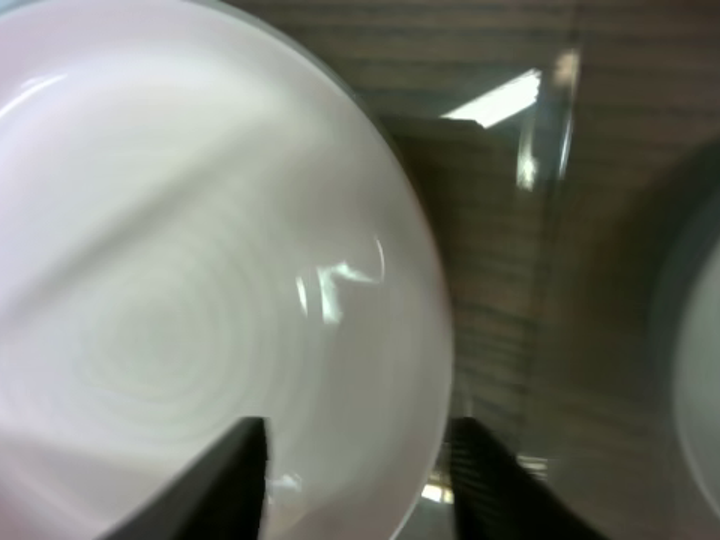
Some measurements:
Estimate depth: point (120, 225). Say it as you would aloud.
one hundred fifty-six millimetres

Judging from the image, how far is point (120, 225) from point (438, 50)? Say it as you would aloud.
one hundred thirteen millimetres

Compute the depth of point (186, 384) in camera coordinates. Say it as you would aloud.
one hundred sixty-five millimetres

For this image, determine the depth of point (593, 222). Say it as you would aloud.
one hundred forty-five millimetres

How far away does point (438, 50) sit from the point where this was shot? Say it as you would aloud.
one hundred forty-two millimetres

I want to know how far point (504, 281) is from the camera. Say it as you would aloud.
one hundred fifty-three millimetres

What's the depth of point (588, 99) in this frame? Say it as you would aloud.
one hundred thirty-nine millimetres

